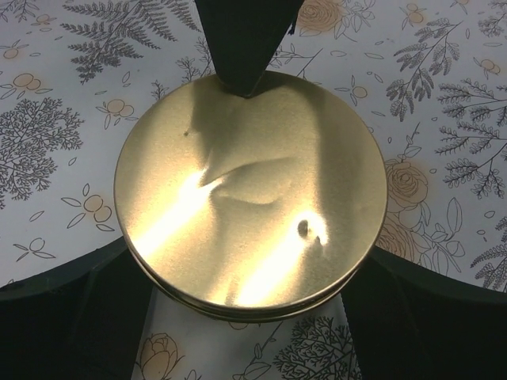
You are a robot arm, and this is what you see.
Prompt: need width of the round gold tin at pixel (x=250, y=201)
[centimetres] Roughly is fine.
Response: About 8 centimetres

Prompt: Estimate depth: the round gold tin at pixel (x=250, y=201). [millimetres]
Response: About 91 millimetres

